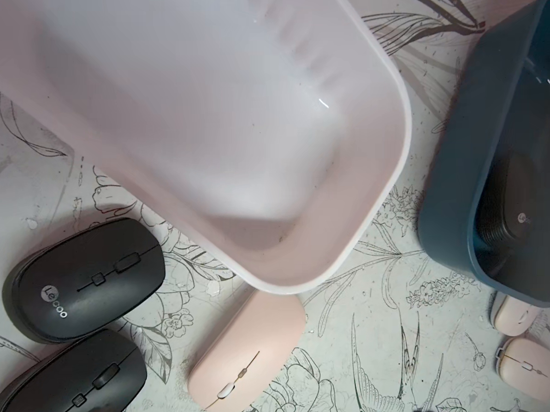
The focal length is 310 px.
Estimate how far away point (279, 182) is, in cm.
25.3
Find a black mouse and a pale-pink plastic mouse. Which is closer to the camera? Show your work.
Black mouse: at (92, 375), depth ≈ 20.7 cm
Pale-pink plastic mouse: at (529, 366), depth ≈ 35.6 cm
Comparison: 20.7 < 35.6
Answer: black mouse
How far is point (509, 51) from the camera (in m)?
0.255
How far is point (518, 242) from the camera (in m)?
0.309
